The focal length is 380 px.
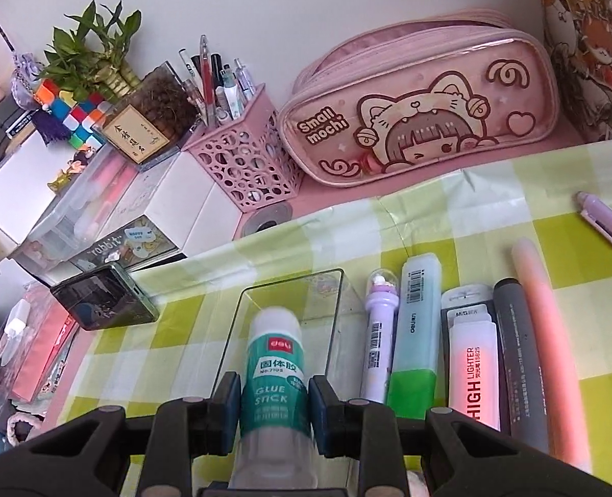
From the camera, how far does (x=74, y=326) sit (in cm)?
58.5

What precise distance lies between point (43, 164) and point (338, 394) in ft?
1.178

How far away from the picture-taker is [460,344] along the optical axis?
16.7 cm

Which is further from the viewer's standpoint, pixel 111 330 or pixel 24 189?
pixel 111 330

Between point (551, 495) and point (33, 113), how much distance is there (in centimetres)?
47.7

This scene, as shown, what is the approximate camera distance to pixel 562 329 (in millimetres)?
151

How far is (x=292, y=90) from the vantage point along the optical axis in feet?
1.141

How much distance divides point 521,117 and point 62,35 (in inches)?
16.30

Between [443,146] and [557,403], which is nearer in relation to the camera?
[557,403]

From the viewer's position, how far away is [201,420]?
0.089 metres

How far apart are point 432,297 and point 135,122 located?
29.0cm

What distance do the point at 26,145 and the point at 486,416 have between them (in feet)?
1.444

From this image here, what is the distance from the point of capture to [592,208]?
18.2 centimetres

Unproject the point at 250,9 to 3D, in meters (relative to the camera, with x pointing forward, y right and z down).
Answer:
(0.290, -0.043, -0.217)

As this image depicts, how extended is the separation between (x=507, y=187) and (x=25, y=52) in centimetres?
48.5

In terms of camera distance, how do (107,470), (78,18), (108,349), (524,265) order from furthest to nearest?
(108,349)
(78,18)
(524,265)
(107,470)

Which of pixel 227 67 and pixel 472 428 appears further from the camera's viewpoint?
pixel 227 67

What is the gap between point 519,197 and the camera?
22.3 cm

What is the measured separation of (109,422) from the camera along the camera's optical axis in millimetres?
70

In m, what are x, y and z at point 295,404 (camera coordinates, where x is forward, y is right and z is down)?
(0.121, -0.003, 0.052)

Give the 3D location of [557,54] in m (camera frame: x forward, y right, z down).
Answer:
(0.236, 0.212, -0.169)

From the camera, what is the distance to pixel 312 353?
0.762ft

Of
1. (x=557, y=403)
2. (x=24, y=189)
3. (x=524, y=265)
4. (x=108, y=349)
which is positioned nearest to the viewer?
(x=557, y=403)
